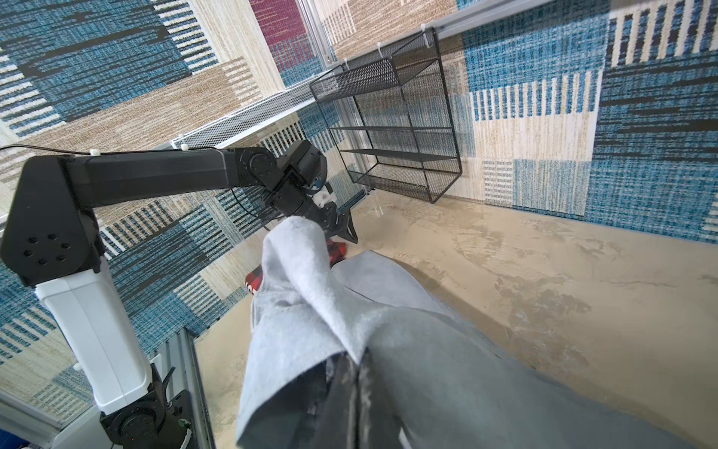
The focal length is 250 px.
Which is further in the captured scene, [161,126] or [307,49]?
[307,49]

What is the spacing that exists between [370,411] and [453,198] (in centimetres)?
70.5

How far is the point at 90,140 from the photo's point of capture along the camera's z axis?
20.47 inches

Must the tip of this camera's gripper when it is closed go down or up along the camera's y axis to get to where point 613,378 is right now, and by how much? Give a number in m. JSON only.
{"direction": "down", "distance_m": 0.125}

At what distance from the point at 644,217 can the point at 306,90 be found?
788 millimetres

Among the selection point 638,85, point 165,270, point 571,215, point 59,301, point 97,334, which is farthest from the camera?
point 165,270

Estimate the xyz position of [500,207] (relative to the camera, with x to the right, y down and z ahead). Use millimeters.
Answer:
(352, -31, 611)

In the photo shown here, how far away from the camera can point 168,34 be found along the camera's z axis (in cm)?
55.9

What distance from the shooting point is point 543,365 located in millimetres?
337

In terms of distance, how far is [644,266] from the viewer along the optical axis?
384 mm

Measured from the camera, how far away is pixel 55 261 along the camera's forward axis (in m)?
0.264

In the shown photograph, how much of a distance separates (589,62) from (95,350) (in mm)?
781

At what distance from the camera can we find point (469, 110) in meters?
0.568

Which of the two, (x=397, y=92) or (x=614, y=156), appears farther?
(x=397, y=92)

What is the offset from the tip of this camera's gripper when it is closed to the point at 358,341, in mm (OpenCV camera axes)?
(2, -12, -8)

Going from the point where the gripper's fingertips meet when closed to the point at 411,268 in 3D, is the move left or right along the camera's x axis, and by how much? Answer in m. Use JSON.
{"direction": "right", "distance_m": 0.126}

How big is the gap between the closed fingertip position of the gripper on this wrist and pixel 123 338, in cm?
38.1

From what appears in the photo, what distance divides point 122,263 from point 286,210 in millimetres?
462

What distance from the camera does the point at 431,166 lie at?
0.696 m

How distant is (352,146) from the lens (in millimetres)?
920

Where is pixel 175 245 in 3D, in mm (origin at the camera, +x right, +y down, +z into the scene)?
(-464, 58, 652)

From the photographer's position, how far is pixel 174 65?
57.6 centimetres

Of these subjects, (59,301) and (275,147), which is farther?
(275,147)

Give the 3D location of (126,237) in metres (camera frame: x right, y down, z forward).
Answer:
(-0.534, 0.035, 0.589)

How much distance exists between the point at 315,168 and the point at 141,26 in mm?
482

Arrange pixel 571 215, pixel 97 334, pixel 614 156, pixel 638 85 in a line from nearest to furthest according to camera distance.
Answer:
pixel 97 334 < pixel 638 85 < pixel 614 156 < pixel 571 215

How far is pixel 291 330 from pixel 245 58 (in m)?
0.760
